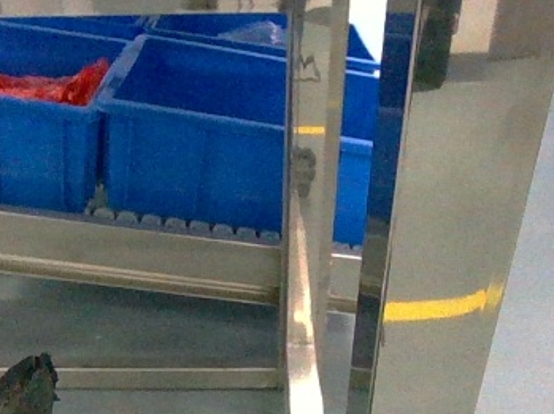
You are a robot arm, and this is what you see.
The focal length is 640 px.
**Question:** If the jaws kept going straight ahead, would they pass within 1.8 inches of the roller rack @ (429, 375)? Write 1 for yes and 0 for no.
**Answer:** 0

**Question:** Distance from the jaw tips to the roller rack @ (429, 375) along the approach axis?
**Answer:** 8.0 centimetres

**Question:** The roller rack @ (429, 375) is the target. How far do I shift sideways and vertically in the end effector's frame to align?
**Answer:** right by 4.9 centimetres / down by 7.4 centimetres

